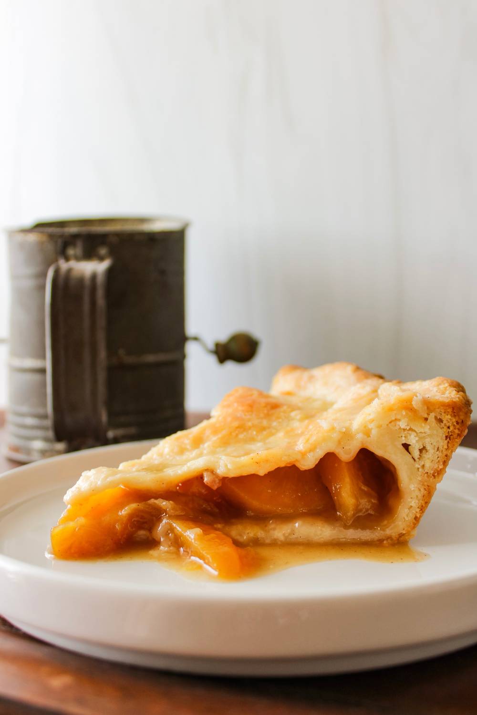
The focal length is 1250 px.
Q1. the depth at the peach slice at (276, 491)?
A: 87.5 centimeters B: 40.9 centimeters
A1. B

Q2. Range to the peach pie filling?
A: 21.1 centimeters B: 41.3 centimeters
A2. B

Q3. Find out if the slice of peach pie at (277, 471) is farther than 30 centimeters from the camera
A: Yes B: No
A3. A

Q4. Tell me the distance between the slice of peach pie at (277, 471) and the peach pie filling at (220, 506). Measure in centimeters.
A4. 2.3 centimeters

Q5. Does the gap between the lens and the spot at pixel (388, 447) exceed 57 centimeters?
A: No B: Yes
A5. A

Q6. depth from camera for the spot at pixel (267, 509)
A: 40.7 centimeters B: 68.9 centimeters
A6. A

